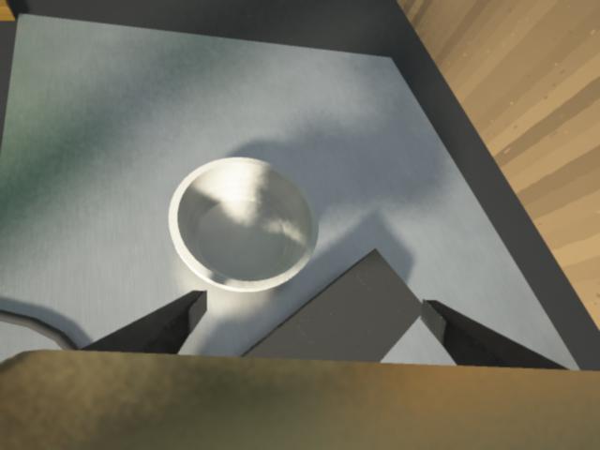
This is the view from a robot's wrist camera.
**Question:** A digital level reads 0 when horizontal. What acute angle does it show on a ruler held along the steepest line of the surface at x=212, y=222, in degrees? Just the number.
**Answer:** 0

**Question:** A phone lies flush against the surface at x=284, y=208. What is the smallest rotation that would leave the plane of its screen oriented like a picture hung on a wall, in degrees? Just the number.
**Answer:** 27

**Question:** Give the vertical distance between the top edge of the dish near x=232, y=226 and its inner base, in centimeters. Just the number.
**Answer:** 3

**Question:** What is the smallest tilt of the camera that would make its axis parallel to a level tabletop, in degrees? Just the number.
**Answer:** 57

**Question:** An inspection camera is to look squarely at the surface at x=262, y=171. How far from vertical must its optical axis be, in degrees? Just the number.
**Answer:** 81

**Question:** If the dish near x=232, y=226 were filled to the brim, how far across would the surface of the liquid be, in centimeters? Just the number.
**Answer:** 9

